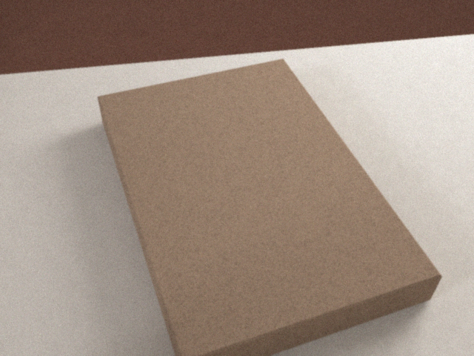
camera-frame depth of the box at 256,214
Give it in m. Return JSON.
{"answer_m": 0.253}
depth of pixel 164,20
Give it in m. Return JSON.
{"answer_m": 2.714}
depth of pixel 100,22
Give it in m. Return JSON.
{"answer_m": 2.689}
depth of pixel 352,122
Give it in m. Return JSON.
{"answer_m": 0.329}
